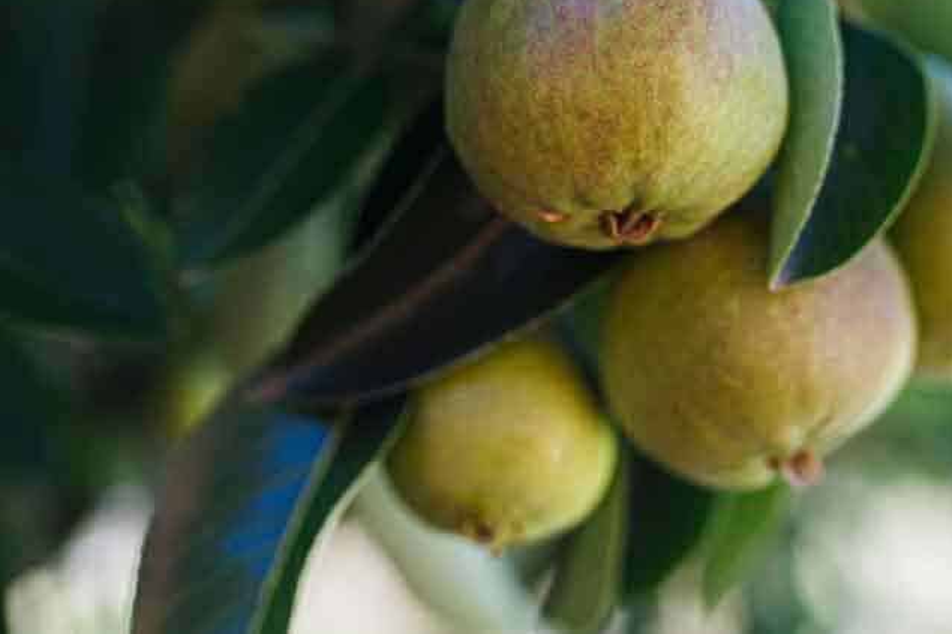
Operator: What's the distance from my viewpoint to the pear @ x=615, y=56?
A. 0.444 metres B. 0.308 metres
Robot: A.
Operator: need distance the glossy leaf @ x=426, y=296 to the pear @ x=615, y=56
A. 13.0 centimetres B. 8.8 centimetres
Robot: B.
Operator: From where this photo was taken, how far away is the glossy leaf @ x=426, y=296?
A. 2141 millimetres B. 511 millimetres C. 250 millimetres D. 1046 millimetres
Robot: B.
